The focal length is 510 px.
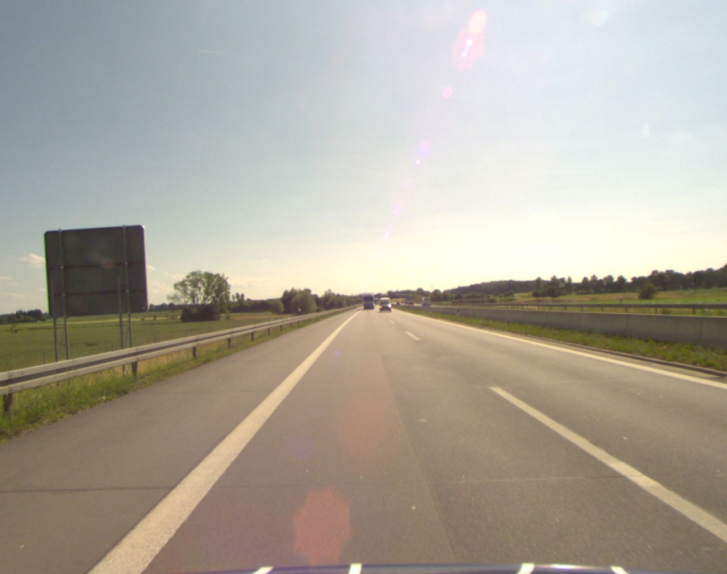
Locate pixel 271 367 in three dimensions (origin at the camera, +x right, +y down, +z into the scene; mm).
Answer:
(-2520, 2182, 13614)

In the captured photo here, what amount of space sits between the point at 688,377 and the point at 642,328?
5.13m

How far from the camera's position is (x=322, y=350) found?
1783 cm

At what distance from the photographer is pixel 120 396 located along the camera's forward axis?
934 centimetres

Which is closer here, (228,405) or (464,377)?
(228,405)

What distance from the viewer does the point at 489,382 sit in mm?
10086

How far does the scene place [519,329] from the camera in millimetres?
24006

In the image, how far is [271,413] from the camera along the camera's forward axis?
791cm

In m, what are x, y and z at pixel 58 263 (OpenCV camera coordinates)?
(-8.35, -0.63, 13.80)

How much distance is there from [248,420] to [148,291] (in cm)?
795

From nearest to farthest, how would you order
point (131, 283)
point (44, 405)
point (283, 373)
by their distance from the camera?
point (44, 405) < point (283, 373) < point (131, 283)

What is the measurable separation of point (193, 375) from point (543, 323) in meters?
16.8

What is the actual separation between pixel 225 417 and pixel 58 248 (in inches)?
369

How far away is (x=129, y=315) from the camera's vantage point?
13.7m

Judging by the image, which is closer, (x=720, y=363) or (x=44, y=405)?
(x=44, y=405)

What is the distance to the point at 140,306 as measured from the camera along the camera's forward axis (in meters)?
13.8

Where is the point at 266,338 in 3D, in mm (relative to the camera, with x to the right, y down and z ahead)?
(-4814, 2559, 24836)

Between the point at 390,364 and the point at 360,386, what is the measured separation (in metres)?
3.50

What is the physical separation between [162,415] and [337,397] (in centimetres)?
293

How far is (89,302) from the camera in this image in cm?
1390

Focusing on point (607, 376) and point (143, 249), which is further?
point (143, 249)

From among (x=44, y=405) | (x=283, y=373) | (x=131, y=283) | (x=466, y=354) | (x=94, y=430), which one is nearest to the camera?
(x=94, y=430)

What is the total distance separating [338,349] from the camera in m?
18.1
